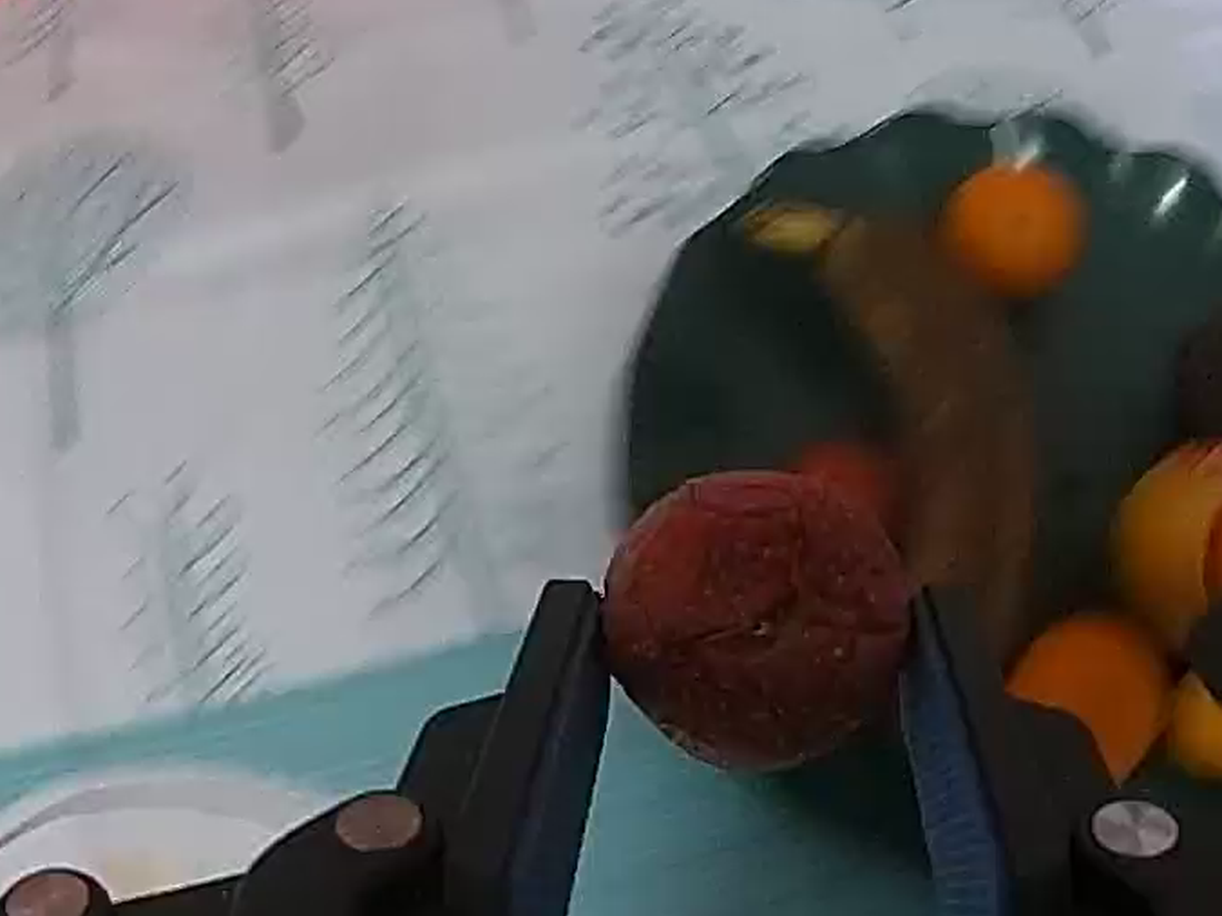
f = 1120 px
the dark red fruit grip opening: 3.1 cm
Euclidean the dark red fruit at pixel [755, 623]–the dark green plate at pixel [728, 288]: 20.0 cm
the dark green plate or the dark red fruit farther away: the dark green plate
